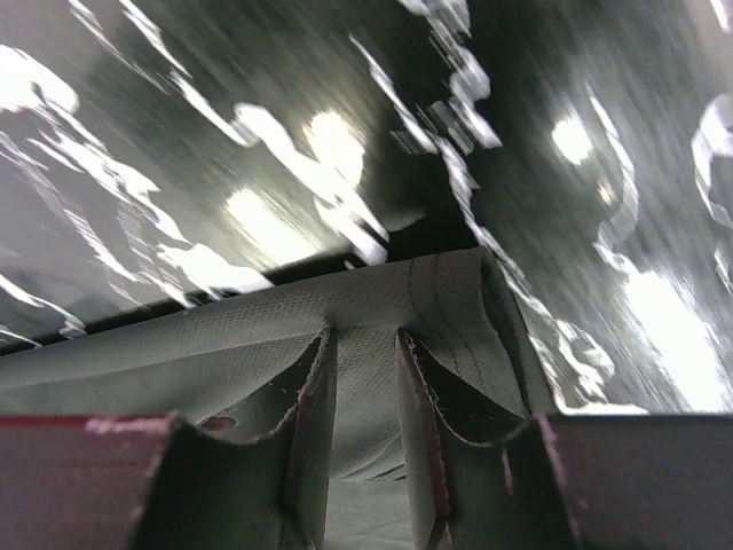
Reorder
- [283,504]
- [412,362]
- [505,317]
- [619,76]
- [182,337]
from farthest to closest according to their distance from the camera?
[182,337], [505,317], [412,362], [619,76], [283,504]

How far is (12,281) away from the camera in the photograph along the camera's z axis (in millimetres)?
174

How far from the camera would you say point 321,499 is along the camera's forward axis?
0.107 m

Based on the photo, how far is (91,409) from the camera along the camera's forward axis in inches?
8.90

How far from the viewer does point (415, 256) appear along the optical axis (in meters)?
0.128

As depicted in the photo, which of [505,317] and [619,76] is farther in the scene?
[505,317]

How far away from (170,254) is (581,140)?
12.5 cm

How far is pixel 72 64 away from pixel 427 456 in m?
0.122

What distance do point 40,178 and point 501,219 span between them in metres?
0.137

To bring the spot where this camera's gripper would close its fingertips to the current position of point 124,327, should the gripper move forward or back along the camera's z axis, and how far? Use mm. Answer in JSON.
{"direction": "forward", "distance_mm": 30}

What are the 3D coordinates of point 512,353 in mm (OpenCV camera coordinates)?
(44, 23, 139)

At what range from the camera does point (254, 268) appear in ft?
0.471

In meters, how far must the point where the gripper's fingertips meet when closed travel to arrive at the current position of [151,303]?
0.082

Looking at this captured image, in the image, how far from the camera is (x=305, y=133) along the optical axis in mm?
110

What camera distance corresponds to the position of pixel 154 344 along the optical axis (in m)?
0.178

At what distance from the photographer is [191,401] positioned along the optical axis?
7.85 inches

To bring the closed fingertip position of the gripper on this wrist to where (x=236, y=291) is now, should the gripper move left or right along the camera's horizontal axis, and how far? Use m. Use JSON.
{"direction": "left", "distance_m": 0.044}

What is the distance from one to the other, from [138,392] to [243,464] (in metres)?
0.190

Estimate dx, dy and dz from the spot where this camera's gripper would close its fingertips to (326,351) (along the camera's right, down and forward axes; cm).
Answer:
(-1.0, 0.0, -2.6)

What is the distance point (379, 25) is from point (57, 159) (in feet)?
0.337

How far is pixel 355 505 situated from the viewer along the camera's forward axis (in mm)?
251

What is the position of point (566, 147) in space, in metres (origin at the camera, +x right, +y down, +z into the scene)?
(0.044, -0.030, 0.100)

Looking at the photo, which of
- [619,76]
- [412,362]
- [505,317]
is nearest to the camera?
[619,76]

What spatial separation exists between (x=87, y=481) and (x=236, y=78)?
3.78 inches

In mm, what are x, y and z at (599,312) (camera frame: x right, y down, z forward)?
(66, 9, 129)

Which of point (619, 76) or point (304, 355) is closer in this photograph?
point (619, 76)

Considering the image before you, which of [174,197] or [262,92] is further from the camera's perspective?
[174,197]
